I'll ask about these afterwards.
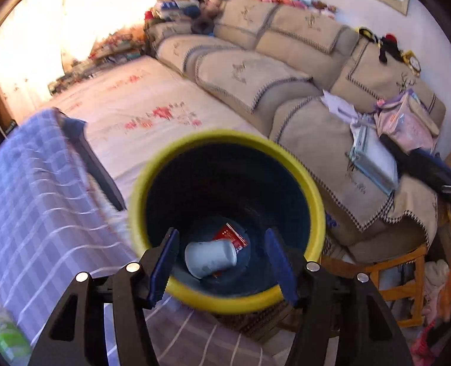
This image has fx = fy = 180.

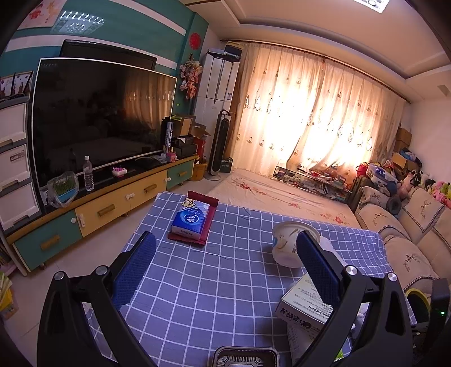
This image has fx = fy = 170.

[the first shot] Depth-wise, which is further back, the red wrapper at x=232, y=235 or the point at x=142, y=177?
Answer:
the red wrapper at x=232, y=235
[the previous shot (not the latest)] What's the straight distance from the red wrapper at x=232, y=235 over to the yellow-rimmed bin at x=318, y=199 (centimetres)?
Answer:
21.4 centimetres
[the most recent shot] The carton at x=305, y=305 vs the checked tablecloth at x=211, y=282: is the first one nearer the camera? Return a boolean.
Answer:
true
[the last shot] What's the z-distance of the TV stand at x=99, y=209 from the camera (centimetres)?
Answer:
97.2 centimetres
